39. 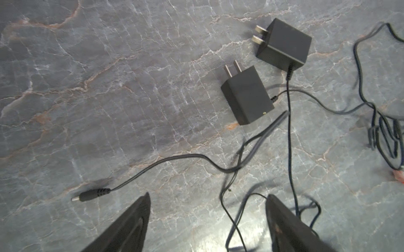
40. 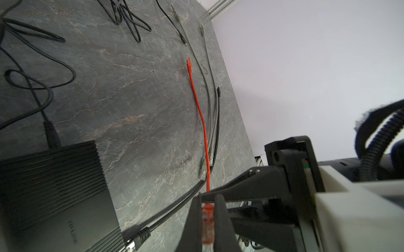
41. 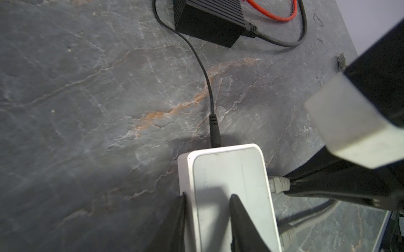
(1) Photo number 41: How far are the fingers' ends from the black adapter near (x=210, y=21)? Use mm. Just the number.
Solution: 145
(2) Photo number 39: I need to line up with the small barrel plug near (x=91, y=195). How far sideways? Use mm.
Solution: 110 to the left
